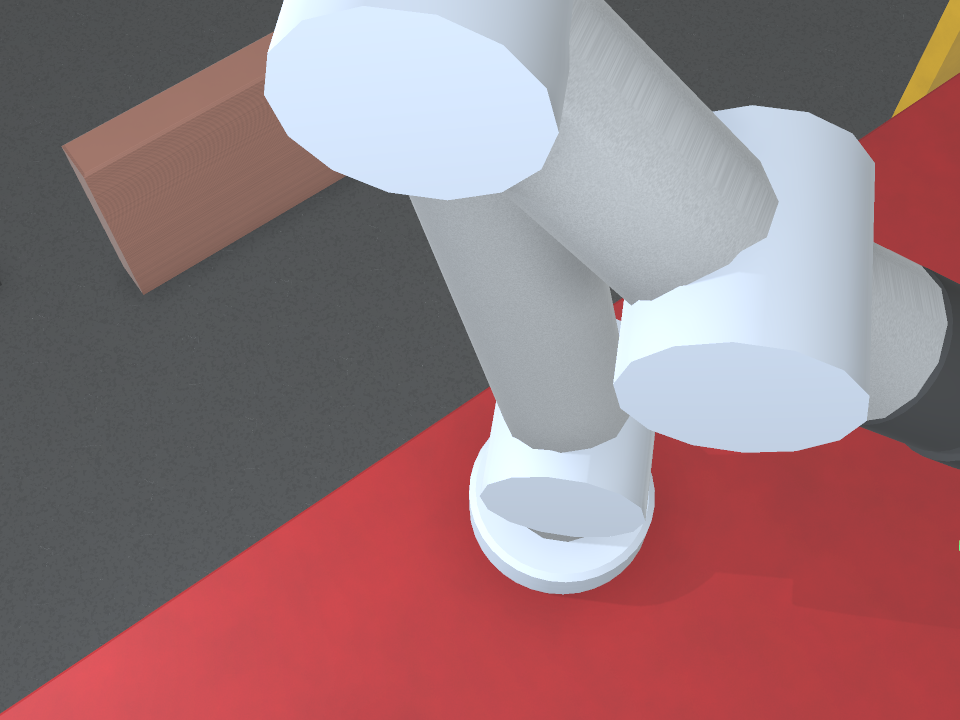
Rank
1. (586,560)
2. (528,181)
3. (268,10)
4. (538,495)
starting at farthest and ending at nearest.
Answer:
1. (268,10)
2. (586,560)
3. (538,495)
4. (528,181)

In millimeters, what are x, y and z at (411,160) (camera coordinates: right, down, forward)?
(-21, -62, 376)

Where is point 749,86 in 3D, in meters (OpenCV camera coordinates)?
(0.472, -0.479, 2.106)

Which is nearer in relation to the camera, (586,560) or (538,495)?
(538,495)

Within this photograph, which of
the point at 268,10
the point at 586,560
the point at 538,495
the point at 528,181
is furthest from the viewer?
the point at 268,10

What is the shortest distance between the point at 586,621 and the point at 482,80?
0.48m

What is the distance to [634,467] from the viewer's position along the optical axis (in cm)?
61.9

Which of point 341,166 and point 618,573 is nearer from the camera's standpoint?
point 341,166

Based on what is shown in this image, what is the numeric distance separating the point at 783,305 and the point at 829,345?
0.02m

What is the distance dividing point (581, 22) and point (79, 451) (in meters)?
1.59

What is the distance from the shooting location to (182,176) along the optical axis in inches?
68.98

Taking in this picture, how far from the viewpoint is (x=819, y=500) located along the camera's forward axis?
78.1 centimetres

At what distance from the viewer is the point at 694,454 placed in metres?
0.80

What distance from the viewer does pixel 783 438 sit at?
443 mm

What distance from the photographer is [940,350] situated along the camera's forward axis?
44.9 cm

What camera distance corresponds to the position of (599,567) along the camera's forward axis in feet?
2.38

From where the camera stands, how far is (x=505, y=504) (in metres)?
0.65

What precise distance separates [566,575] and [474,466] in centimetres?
9.0

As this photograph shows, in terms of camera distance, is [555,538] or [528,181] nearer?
[528,181]

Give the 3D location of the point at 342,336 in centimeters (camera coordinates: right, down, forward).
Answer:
(-21.6, -3.7, 188.7)

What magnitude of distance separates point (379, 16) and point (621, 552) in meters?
0.47

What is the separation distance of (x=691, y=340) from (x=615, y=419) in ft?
0.70

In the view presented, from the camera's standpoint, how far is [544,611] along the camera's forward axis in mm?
748
